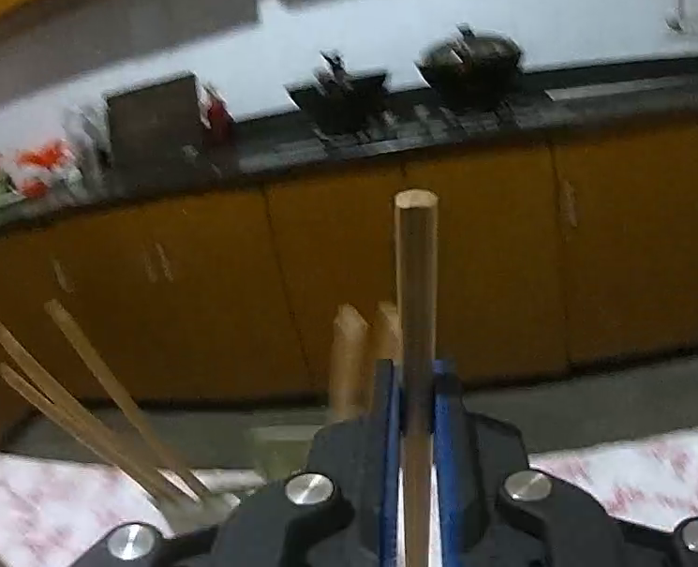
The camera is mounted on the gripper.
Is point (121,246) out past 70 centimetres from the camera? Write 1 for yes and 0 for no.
1
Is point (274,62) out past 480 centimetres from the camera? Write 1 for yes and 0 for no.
0
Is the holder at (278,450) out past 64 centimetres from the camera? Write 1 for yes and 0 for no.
0
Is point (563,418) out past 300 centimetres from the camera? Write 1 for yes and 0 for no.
0
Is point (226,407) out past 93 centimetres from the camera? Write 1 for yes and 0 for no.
1
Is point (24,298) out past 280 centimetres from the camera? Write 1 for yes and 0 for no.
0
